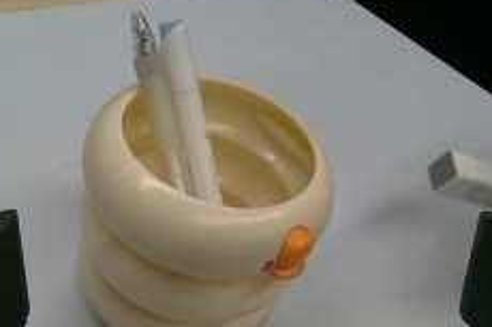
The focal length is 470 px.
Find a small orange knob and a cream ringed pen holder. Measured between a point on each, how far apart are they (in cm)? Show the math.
Small orange knob: at (287, 266), depth ≈ 16.7 cm
Cream ringed pen holder: at (189, 261), depth ≈ 16.0 cm
Difference across the image ≈ 3.5 cm
Depth difference = 16.7 − 16.0 = 0.7 cm
Distance = √(difference across the image² + depth difference²) = √(3.5² + 0.7²) = 3.6 cm
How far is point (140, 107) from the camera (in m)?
0.195
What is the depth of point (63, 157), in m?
0.290
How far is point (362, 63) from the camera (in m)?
0.479
